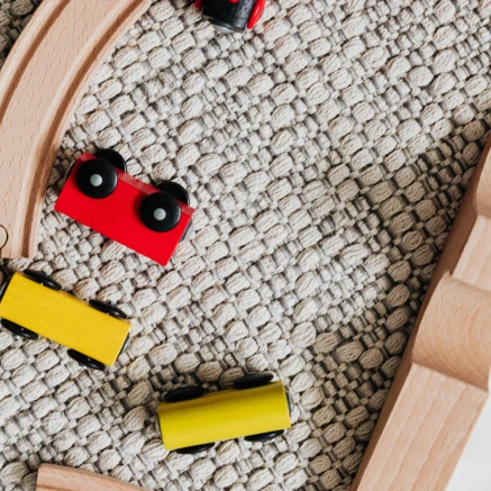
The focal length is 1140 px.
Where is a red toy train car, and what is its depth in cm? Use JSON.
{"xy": [126, 206], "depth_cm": 52.7}
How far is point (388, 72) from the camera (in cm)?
55.3
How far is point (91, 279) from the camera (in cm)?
55.3
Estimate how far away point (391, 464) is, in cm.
53.9
